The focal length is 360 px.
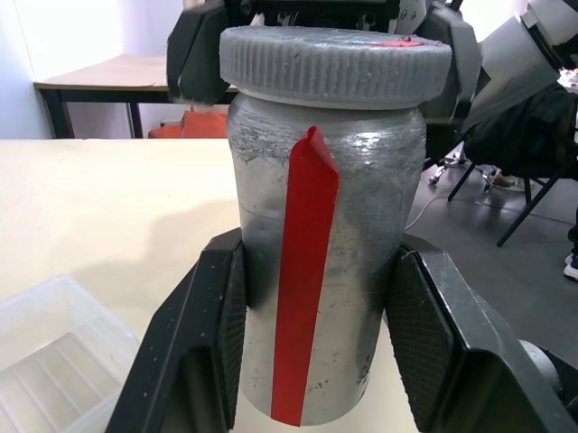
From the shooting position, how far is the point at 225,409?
68mm

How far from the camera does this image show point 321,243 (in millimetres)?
72

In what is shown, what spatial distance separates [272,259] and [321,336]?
24 millimetres

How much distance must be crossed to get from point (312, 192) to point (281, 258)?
17 millimetres

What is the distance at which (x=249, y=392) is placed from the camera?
10.4 centimetres

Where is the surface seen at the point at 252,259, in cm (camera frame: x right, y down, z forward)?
(-0.8, 1.0, 8.3)

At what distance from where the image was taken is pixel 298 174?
0.219ft

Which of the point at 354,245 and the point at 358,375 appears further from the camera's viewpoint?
the point at 358,375

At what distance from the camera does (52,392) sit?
0.247m

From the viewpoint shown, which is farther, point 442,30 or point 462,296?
point 442,30

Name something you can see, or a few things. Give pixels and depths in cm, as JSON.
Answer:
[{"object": "box", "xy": [46, 370], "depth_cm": 26.2}]

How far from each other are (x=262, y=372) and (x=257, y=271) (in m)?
0.032

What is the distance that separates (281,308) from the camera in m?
0.083

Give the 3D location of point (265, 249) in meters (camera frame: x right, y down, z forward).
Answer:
(-0.005, 0.007, 0.078)

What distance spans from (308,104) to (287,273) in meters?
0.036

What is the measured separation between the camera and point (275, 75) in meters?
0.063

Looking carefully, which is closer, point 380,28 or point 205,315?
point 205,315

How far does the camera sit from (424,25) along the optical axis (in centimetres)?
11.3
